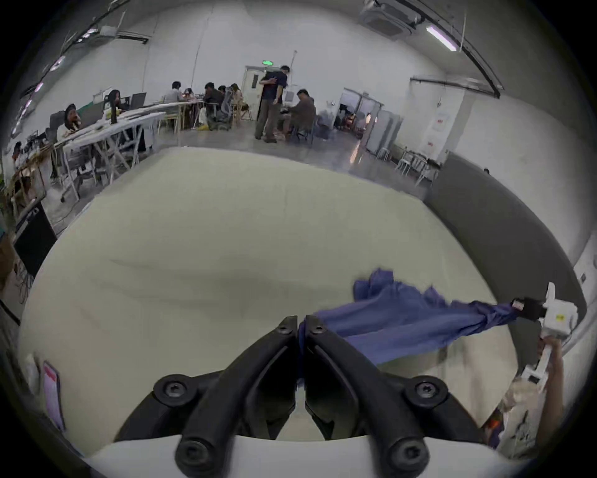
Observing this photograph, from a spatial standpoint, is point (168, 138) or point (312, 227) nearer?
point (312, 227)

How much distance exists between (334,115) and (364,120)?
1.55 meters

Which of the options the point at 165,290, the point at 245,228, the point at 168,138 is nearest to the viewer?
the point at 165,290

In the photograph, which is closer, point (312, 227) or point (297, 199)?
point (312, 227)

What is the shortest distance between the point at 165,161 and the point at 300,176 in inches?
29.59

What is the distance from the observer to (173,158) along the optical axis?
2.471 feet

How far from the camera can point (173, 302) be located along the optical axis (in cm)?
28.5

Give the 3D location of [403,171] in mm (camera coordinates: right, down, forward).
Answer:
(3518, -2317, 5034)

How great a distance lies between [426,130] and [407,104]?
1532mm

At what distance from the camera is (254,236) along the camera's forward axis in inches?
18.89

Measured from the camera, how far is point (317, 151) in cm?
368.2

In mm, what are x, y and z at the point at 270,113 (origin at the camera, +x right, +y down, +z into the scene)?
(-551, -2469, 2886)

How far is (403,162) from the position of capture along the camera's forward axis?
15.934ft

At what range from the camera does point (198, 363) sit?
220 mm

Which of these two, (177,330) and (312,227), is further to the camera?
(312,227)

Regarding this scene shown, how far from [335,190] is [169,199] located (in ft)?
2.40

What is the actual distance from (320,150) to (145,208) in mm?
4020

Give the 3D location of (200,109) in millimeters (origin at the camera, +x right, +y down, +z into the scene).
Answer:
(-2288, -3014, 2961)

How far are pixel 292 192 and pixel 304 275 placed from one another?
41.8 centimetres

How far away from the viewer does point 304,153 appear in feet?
10.62

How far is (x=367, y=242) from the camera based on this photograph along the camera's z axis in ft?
1.92

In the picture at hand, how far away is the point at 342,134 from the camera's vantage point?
6400 mm

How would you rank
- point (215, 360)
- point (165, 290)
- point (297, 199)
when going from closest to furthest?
1. point (215, 360)
2. point (165, 290)
3. point (297, 199)
